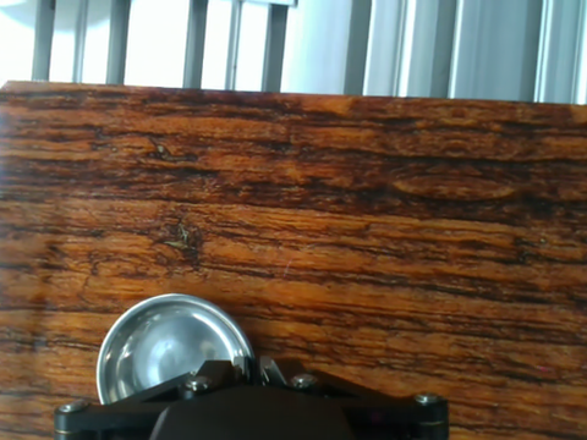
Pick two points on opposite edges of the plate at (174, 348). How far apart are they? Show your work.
Actual size: about 6.5 cm
Edge pixels: (99, 357), (237, 326)
Apparent size = sqrt((237 - 99)^2 + (357 - 326)^2) = 141 px
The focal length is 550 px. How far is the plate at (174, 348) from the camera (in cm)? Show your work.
Depth = focal length * actual size / apparent size = 550 * 6.5 / 141 = 25.4 cm
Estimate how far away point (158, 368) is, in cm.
25.5
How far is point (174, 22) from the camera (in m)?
0.279
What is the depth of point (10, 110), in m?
0.289
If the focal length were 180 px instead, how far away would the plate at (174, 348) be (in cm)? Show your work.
Depth = focal length * actual size / apparent size = 180 * 6.5 / 141 = 8.3 cm
